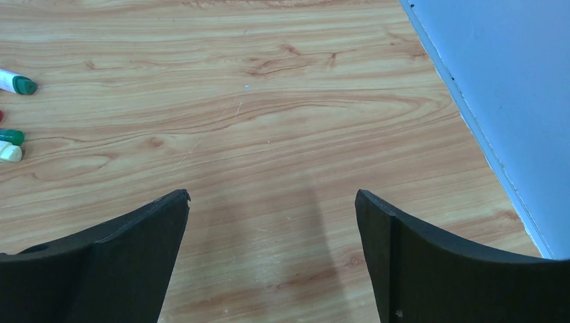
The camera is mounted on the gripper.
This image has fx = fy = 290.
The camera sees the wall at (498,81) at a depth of twenty-eight centimetres.
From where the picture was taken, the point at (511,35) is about twenty-six centimetres away.
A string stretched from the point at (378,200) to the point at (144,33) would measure twenty-three centimetres.
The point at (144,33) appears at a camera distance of twenty-four centimetres.
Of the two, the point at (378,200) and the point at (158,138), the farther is the point at (158,138).
